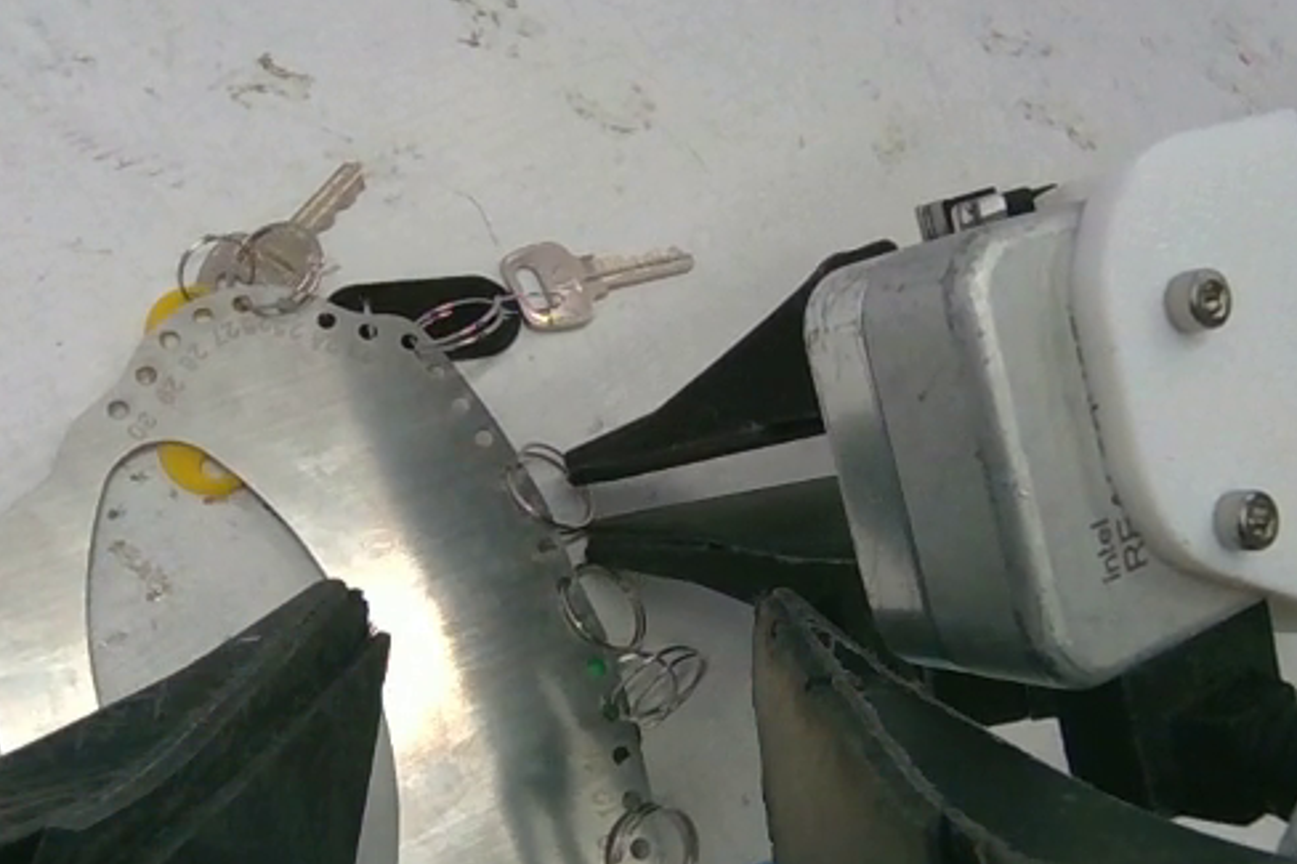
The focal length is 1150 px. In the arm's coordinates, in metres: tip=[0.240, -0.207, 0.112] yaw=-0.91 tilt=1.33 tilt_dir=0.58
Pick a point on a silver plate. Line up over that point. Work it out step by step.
Silver plate: pixel (341, 416)
Going straight down, the gripper lands at: (421, 756)
Error right in the picture ≈ -0.024 m
Error up in the picture ≈ 0.075 m
Picture right, in the arm's axes = (cos(yaw), sin(yaw)) = (cos(-0.91), sin(-0.91)) = (0.614, -0.790)
Picture up, in the arm's axes = (-sin(yaw), cos(yaw)) = (0.790, 0.614)
Move = error right × picture right + error up × picture up = -0.024 × (0.614, -0.790) + 0.075 × (0.790, 0.614) = (0.045, 0.065) m
New position = tip + move = (0.240, -0.207) + (0.045, 0.065) = (0.285, -0.142) m
Distance to move = √(0.045² + 0.065²) = 0.079 m
Lined up before moving (within 0.02 m)? 0.079 ≥ 0.02, so no
